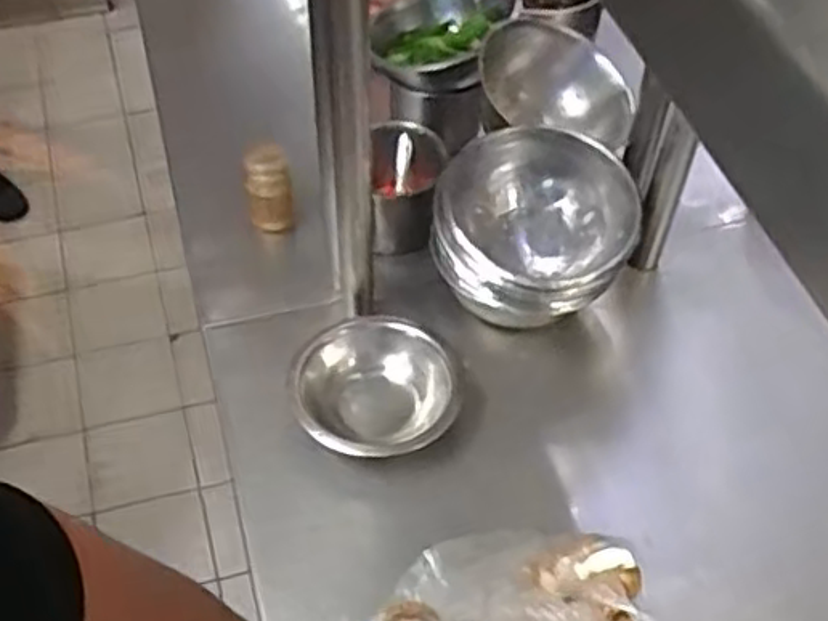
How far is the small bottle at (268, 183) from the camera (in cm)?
95.1
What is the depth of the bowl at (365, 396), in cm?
83.4
